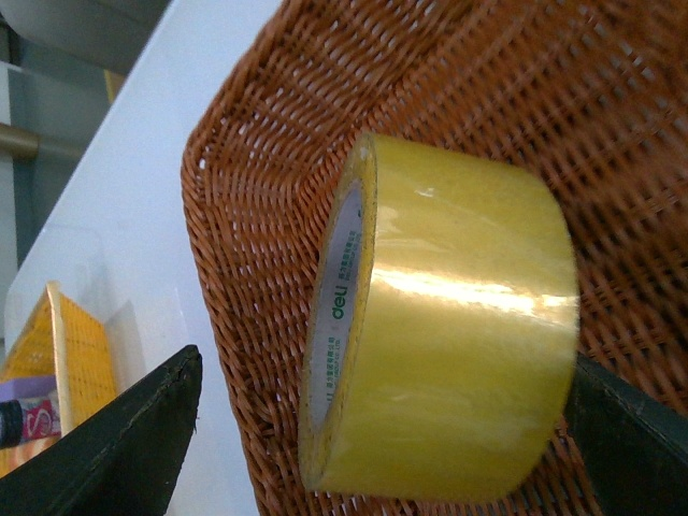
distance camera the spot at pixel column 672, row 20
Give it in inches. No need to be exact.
5 in
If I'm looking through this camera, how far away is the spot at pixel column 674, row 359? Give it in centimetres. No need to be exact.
14 cm
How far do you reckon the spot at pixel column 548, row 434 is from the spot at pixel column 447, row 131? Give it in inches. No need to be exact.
6 in
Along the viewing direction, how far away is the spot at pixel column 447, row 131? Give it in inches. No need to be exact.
8 in
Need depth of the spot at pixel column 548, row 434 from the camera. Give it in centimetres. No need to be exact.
9 cm
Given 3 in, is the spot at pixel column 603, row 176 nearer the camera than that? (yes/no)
no
